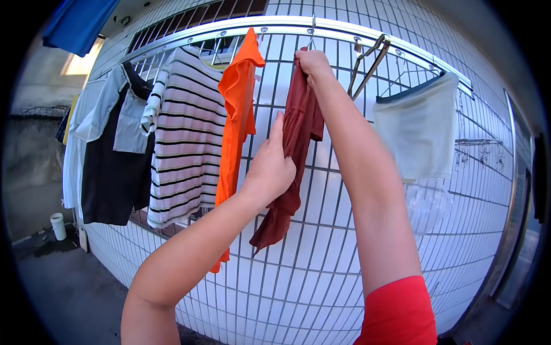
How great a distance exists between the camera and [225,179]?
29.3 centimetres

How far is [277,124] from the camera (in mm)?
278

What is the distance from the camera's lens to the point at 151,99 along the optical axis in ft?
0.920

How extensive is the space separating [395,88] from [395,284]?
0.893 m

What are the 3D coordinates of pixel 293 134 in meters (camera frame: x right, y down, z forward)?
(0.030, -0.072, 0.290)

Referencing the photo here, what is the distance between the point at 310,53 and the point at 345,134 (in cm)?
17.2

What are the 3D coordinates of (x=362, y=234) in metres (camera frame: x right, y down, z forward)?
(0.113, 0.074, 0.203)

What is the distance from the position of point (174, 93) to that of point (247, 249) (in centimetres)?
75.4

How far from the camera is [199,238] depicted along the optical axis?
0.604 feet

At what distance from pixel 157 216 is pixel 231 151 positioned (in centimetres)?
26.6

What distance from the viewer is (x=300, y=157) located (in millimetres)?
541

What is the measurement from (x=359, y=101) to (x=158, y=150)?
2.648 feet

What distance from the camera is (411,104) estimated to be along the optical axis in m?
0.341

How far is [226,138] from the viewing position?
28.8 centimetres

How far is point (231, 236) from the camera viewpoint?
0.209 metres

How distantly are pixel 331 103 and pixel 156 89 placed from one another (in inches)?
13.78

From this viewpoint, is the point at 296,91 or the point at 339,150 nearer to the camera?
the point at 339,150

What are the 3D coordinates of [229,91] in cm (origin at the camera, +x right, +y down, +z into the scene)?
(-7.0, -13.2, 24.4)

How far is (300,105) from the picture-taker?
0.287 meters
